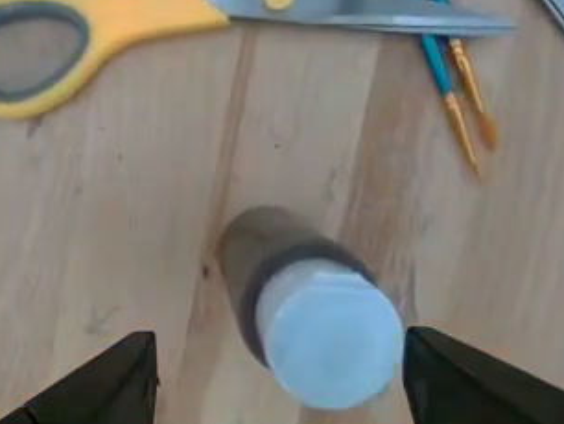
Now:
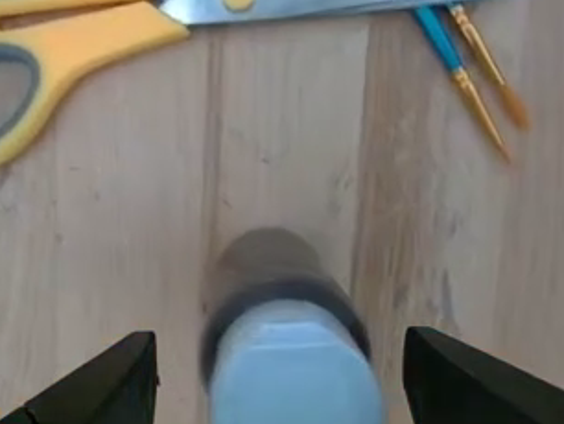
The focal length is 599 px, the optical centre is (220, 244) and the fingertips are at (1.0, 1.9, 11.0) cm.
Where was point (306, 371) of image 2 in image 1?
[348, 313]
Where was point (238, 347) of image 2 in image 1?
[297, 286]
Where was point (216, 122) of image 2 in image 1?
[239, 106]
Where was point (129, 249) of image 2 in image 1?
[143, 210]
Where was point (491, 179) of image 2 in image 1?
[461, 189]
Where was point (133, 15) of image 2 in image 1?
out of view
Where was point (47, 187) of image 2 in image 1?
[74, 142]
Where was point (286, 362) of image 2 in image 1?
[333, 302]
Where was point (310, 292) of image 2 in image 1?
[339, 255]
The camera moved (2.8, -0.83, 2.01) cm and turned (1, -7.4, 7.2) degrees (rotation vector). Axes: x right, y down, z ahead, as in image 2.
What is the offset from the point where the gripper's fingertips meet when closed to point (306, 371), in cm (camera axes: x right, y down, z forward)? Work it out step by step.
In image 1: (348, 313)
Lens distortion: small
With the camera's turn undone = (348, 313) rotated by (-1, 7.4, -7.2) degrees = (441, 304)
Shift in x = 441 - 306 = 135 px
Pixels from centre = 441 - 220 = 221 px
Depth = (focal length · move right - pixels from centre · move ahead) / shift = (599 · 2.8 - 221 · 2.01) / 135 = (1677.2 - 444.21) / 135 = 1232.99 / 135 = 9.1 cm
Right of the camera = (x - centre x) · depth / focal length = (306 - 220) · 9.1 / 599 = 1.3 cm
Down from the camera = (y - centre y) · depth / focal length = (371 - 244) · 9.1 / 599 = 1.9 cm
From the fingertips = (right, down, depth) - fingertips = (1.3, 1.9, 9.1) - (1.0, 1.9, 11.0) = (0.3, 0.0, -1.9) cm
Between the fingers? yes
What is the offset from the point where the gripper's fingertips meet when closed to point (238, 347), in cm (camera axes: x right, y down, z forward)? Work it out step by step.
In image 1: (297, 286)
Lens distortion: small
With the camera's turn undone = (297, 286) rotated by (-1, 7.4, -7.2) degrees = (383, 283)
Shift in x = 383 - 238 = 145 px
Pixels from centre = 383 - 220 = 163 px
Depth = (focal length · move right - pixels from centre · move ahead) / shift = (599 · 2.8 - 163 · 2.01) / 145 = (1677.2 - 327.63) / 145 = 1349.57 / 145 = 9.3 cm
Right of the camera = (x - centre x) · depth / focal length = (238 - 220) · 9.3 / 599 = 0.3 cm
Down from the camera = (y - centre y) · depth / focal length = (347 - 244) · 9.3 / 599 = 1.6 cm
From the fingertips = (right, down, depth) - fingertips = (0.3, 1.6, 9.3) - (1.0, 1.9, 11.0) = (-0.7, -0.3, -1.7) cm
Between the fingers? yes
